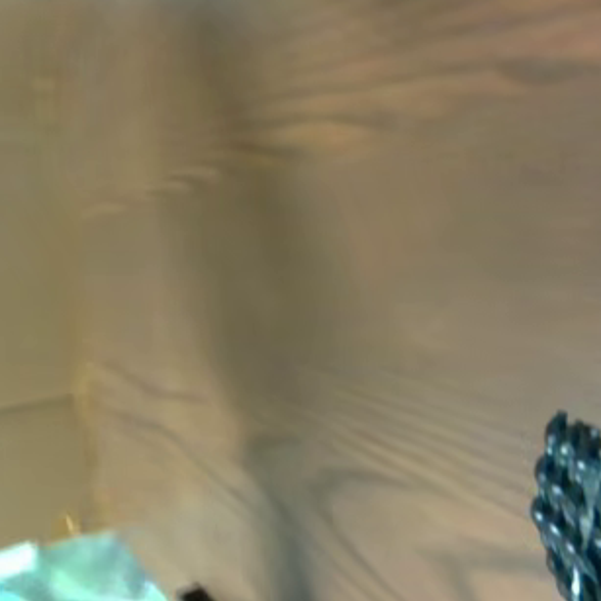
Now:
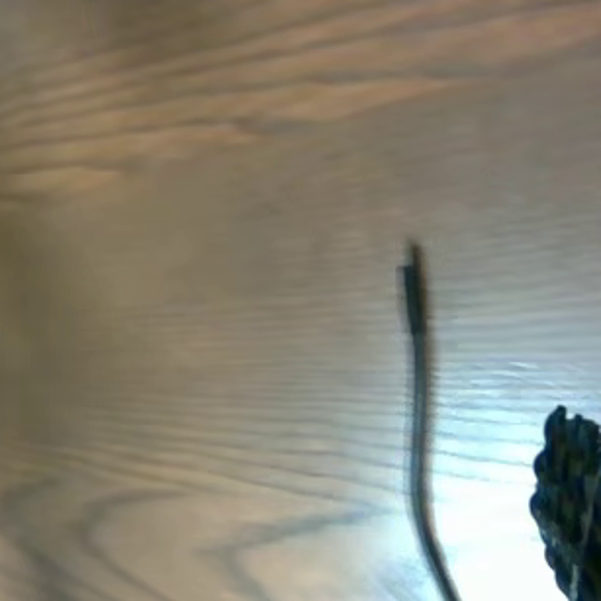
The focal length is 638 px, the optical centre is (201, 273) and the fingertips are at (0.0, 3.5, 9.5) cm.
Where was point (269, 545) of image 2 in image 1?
[502, 573]
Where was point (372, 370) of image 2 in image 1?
out of view
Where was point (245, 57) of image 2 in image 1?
out of view
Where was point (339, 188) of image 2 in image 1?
out of view
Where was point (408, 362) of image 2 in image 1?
out of view
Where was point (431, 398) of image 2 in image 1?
out of view
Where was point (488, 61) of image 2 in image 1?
out of view
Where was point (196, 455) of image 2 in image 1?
[428, 450]
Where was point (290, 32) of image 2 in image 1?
out of view
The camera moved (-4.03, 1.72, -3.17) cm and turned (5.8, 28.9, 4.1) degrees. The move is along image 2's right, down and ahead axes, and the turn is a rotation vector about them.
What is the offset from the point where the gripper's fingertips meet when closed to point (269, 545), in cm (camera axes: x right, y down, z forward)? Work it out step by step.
Match in image 1: (502, 573)
Lens distortion: small
With the camera's turn undone = (502, 573) rotated by (-5.8, -28.9, -4.1) degrees = (187, 610)
Shift in x = 187 - 269 = -82 px
Pixels from centre = 187 - 201 = -14 px
Depth = (focal length * move right - pixels from centre * move ahead) / shift = (638 * (-4.03) - (-14) * (-3.17)) / (-82) = (-2571.14 - 44.38) / (-82) = -2615.52 / (-82) = 31.9 cm
Right of the camera = (x - centre x) * depth / focal length = (269 - 201) * 31.9 / 638 = 3.4 cm
Down from the camera = (y - centre y) * depth / focal length = (545 - 273) * 31.9 / 638 = 13.6 cm
Offset = (right, down, depth) - fingertips = (3.4, 13.6, 31.9) - (0.0, 3.5, 9.5) = (3.4, 10.1, 22.4) cm
Is that point where the fingertips would close? no
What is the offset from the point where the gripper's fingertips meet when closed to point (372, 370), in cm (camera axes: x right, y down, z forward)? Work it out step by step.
Match in image 1: out of view, so can't triangulate
Estimated depth ≈ 28.4 cm
Right of the camera = (x - centre x) * depth / focal length = (372 - 201) * 28.4 / 638 = 7.6 cm
Down from the camera = (y - centre y) * depth / focal length = (370 - 273) * 28.4 / 638 = 4.3 cm
Offset = (right, down, depth) - fingertips = (7.6, 4.3, 28.4) - (0.0, 3.5, 9.5) = (7.6, 0.8, 18.9) cm
Is that point where the fingertips would close? no
